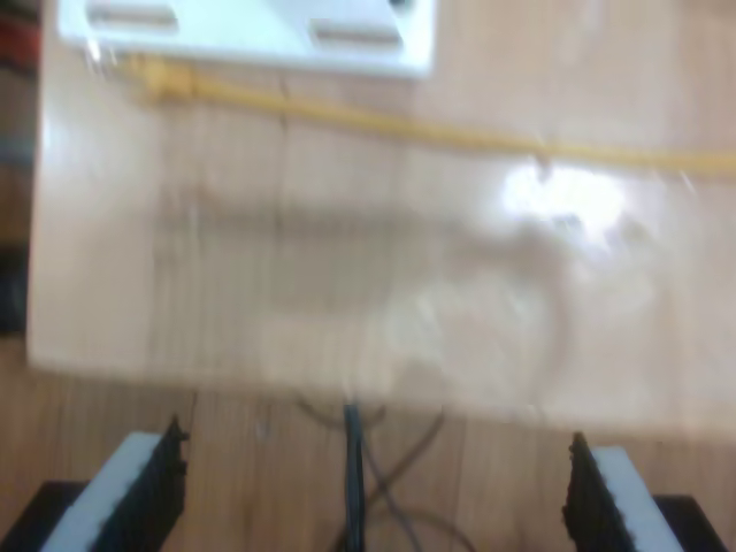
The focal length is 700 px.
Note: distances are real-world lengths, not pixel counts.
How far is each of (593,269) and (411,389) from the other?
7.8cm

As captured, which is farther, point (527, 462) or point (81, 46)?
point (527, 462)

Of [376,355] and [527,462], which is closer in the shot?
[376,355]

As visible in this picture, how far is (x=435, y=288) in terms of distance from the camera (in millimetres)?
250

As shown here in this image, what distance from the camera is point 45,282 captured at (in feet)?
0.826

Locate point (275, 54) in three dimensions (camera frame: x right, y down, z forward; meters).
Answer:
(-0.034, -0.075, 0.240)

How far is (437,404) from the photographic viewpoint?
253 mm

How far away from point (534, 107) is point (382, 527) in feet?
2.121

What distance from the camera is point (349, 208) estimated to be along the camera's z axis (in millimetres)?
248

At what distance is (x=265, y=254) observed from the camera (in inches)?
9.81

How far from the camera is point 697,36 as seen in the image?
24.0 cm

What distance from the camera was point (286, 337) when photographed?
25.1 cm

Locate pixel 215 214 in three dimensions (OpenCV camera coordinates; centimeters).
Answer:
(-5.7, -2.1, 24.9)

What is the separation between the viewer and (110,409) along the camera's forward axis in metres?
0.728

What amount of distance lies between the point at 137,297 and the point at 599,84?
7.02 inches

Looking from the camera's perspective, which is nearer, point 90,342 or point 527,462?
point 90,342

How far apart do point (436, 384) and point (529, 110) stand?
0.334 ft

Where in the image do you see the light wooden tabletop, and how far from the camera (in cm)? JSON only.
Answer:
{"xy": [346, 289], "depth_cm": 25.0}
